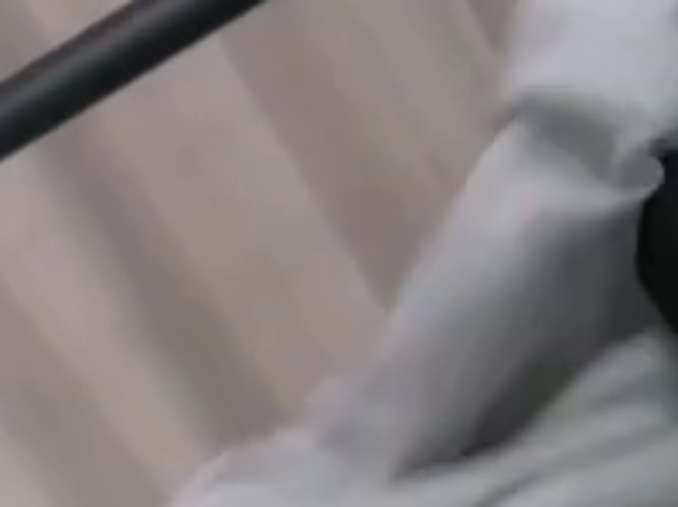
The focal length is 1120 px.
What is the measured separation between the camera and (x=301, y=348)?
112.8 cm

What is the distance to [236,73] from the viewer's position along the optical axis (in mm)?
1009

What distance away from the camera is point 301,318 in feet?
3.658

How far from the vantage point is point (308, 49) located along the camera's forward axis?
1018 millimetres

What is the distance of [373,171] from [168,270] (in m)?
0.217

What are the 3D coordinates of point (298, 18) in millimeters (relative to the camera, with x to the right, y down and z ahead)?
(-41, -210, 1000)

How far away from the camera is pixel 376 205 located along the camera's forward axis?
1088 millimetres

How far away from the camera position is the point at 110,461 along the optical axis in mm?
1124

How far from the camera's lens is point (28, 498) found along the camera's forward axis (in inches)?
44.03

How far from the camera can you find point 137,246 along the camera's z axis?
1046mm

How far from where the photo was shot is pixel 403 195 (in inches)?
42.89

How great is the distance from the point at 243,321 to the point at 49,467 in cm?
25.3

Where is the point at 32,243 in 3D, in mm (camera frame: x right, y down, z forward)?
(-293, -8, 1019)

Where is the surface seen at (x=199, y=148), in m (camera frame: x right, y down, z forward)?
(-0.134, -0.097, 1.026)
